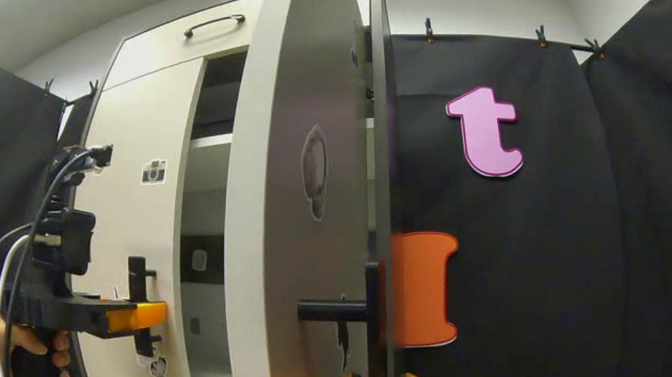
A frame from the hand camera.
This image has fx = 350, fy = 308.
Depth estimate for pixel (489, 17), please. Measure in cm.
It's about 107.3 centimetres away.
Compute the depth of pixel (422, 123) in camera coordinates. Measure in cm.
About 60.6 centimetres.
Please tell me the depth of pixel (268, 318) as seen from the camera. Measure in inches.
Looks like 3.5 inches.
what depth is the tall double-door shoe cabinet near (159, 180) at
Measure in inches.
Somewhere near 11.6 inches.
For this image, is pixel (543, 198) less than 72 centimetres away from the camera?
yes
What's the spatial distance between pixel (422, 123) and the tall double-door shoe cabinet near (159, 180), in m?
Approximately 0.469 metres.
